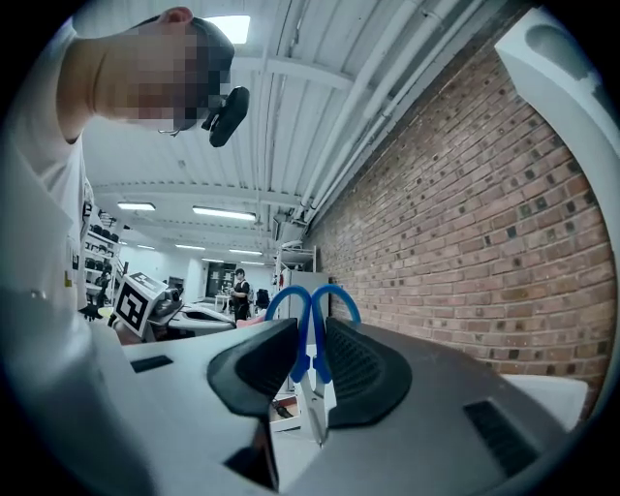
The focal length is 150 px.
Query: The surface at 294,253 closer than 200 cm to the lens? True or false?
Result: False.
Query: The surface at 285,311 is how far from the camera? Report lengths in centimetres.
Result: 161.4 cm.
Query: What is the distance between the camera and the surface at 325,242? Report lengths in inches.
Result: 89.5 in.
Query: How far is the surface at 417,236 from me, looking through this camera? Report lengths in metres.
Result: 0.776 m.
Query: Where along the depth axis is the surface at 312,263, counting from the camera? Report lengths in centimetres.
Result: 260.5 cm.
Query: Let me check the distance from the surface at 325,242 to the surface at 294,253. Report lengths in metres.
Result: 0.541 m.
